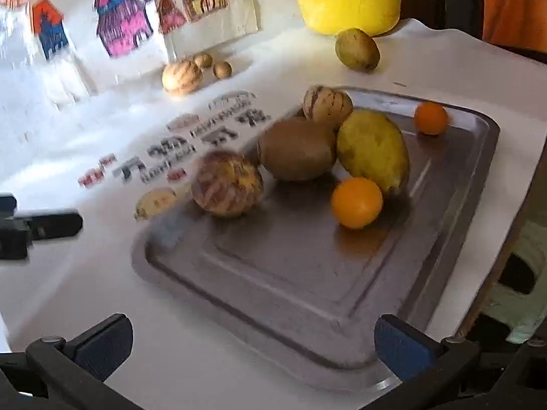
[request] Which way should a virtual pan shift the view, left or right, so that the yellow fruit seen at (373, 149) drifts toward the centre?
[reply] Right.
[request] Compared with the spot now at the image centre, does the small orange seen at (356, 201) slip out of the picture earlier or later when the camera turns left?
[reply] Earlier.
